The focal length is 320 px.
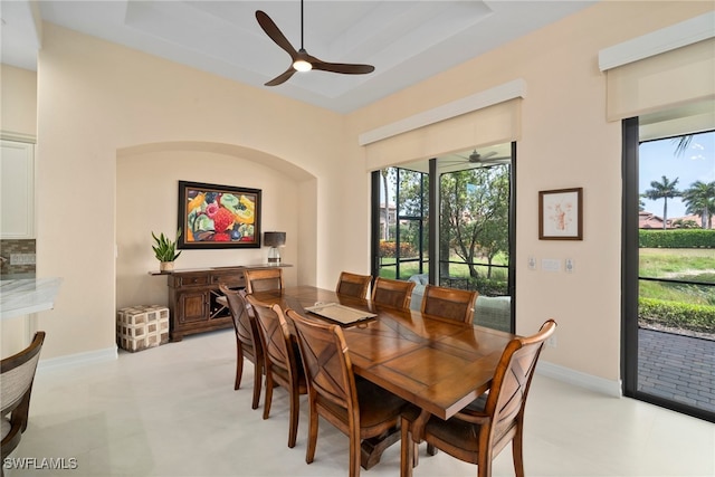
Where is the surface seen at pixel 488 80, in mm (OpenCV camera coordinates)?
(1436, -1723, 3553)

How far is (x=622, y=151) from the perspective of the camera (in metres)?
2.71

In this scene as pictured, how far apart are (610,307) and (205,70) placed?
5.05 m

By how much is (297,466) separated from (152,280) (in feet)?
11.3

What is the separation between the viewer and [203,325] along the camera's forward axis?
420 centimetres

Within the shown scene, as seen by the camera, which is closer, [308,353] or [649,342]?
[308,353]

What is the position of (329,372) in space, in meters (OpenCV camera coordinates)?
(-0.15, 0.68, 1.66)

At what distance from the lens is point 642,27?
8.49 ft

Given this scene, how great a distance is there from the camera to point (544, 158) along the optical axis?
3139mm

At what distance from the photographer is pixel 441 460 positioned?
6.38ft

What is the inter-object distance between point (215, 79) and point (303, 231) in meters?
2.52

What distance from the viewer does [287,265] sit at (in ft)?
16.6

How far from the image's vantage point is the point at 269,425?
2.31 meters

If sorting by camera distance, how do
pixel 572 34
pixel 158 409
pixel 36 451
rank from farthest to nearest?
1. pixel 572 34
2. pixel 158 409
3. pixel 36 451

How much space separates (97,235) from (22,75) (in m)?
1.93

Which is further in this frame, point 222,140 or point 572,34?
point 222,140

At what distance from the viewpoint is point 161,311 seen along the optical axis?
12.7ft

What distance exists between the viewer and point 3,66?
3391 mm

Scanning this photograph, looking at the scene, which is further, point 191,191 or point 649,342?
point 191,191

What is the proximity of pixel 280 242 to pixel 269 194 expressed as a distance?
0.92 metres

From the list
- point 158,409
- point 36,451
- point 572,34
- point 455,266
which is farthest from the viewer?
point 455,266

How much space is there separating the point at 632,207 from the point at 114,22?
5.05 m

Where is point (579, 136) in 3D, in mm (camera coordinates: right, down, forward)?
(1985, -910, 2908)
